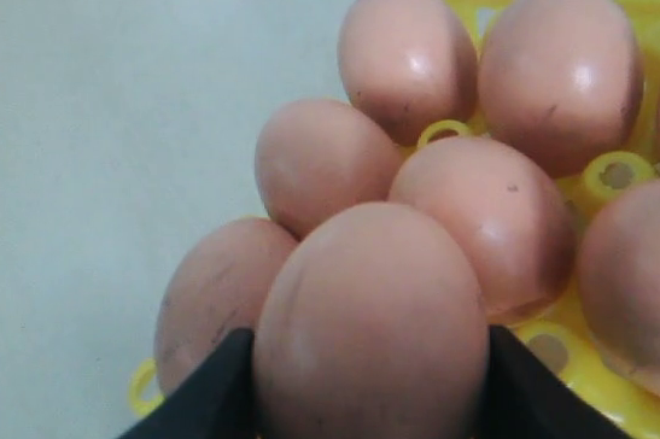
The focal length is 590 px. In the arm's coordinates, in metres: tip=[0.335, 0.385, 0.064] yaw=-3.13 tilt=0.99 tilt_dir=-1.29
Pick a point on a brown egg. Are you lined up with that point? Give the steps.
Brown egg: pixel (371, 363)
Going straight down, the gripper lands at: (368, 368)
Error right in the image ≈ 0.010 m
Error up in the image ≈ -0.008 m
Image right, in the arm's axes = (cos(yaw), sin(yaw)) = (cos(-3.13), sin(-3.13)) = (-1.000, -0.012)
Image up, in the arm's axes = (-sin(yaw), cos(yaw)) = (0.012, -1.000)
Move = error right · image right + error up · image up = 0.010 · (-1.000, -0.012) + (-0.008) · (0.012, -1.000) = (-0.010, 0.008) m
Goal = tip + move = (0.335, 0.385) + (-0.010, 0.008) = (0.325, 0.393) m
Length of the move = √((-0.010)² + 0.008²) = 0.013 m
Lined up (within 0.02 m)? 0.013 < 0.02, so yes
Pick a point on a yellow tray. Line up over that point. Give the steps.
Yellow tray: pixel (614, 171)
Going straight down, the gripper lands at: (368, 368)
Error right in the image ≈ 0.057 m
Error up in the image ≈ 0.049 m
Image right, in the arm's axes = (cos(yaw), sin(yaw)) = (cos(-3.13), sin(-3.13)) = (-1.000, -0.012)
Image up, in the arm's axes = (-sin(yaw), cos(yaw)) = (0.012, -1.000)
Move = error right · image right + error up · image up = 0.057 · (-1.000, -0.012) + 0.049 · (0.012, -1.000) = (-0.056, -0.050) m
Goal = tip + move = (0.335, 0.385) + (-0.056, -0.050) = (0.279, 0.335) m
Length of the move = √((-0.056)² + (-0.050)²) = 0.075 m
Already lined up (within 0.02 m)? 0.075 ≥ 0.02, so no
